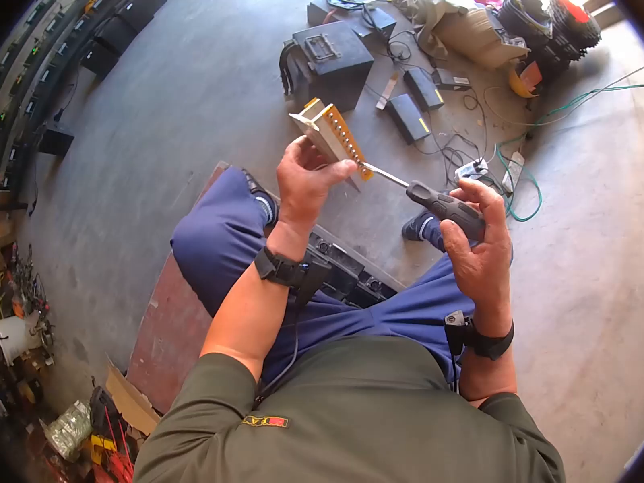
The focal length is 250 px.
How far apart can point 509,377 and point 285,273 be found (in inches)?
14.42

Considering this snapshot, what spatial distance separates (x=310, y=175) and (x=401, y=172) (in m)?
0.712

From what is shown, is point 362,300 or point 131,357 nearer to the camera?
point 362,300

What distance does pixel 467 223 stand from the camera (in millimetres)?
227

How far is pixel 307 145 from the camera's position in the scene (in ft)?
1.171

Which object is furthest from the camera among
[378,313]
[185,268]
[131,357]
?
[131,357]

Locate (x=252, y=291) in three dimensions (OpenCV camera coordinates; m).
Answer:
(-0.091, 0.065, 0.312)

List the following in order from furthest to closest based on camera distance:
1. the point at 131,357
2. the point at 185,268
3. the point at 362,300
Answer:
the point at 131,357
the point at 362,300
the point at 185,268

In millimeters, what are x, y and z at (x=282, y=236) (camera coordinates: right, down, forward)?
(-52, -7, 324)

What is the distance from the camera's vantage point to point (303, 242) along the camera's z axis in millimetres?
336

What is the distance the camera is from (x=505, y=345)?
23.4 cm

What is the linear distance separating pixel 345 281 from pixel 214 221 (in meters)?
0.342

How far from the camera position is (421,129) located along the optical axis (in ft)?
2.706

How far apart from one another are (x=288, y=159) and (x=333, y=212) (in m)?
0.611

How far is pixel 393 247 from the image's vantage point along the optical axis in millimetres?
952

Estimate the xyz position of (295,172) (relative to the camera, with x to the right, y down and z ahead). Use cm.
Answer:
(-3.4, -9.0, 31.5)

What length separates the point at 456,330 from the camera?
286 mm

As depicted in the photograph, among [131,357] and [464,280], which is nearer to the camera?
[464,280]

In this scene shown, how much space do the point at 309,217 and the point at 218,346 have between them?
0.213 metres

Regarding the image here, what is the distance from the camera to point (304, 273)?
13.68 inches

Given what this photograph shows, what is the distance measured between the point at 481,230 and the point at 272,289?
25.9 centimetres

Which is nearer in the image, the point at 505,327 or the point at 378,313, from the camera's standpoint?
the point at 505,327

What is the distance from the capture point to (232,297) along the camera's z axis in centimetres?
32.3
